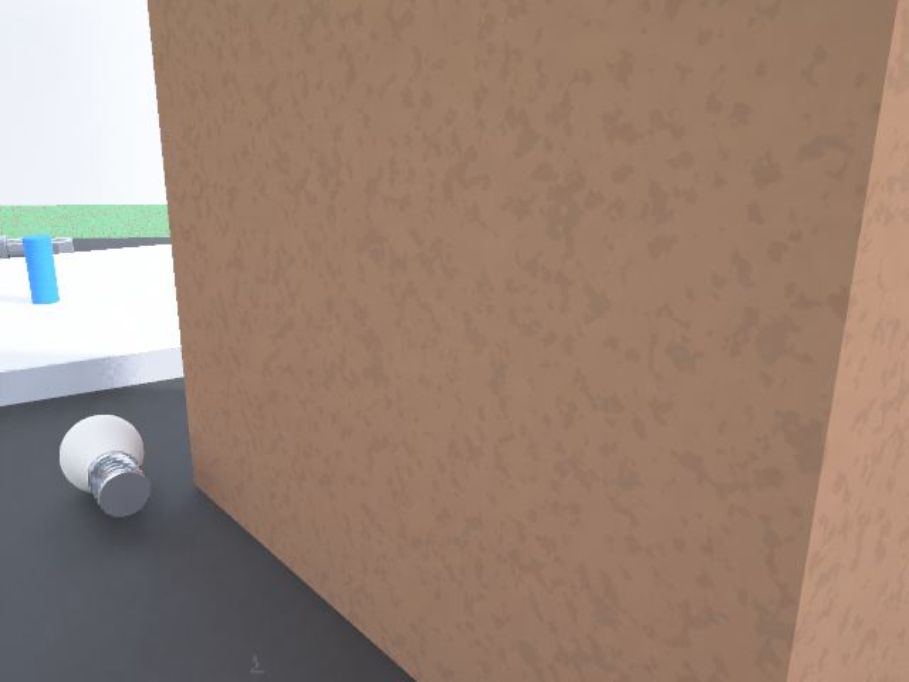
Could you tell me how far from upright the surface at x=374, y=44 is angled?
0°

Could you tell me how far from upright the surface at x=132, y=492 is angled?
0°

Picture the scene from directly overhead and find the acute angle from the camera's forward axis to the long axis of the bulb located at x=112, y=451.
33°

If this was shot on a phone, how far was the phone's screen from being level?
72°

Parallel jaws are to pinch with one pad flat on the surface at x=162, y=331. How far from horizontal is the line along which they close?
90°

